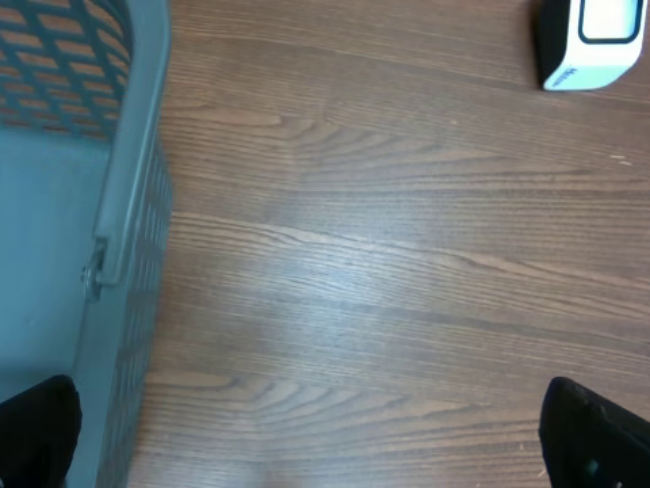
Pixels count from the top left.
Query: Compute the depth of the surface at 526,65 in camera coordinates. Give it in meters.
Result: ~0.54 m.
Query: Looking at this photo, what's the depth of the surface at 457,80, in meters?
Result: ~0.53 m.
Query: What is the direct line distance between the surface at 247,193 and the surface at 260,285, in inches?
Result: ~4 in.
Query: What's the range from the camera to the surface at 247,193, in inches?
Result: ~19 in.
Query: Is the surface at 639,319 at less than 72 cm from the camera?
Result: Yes.
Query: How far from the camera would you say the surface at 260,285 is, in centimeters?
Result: ~46 cm.
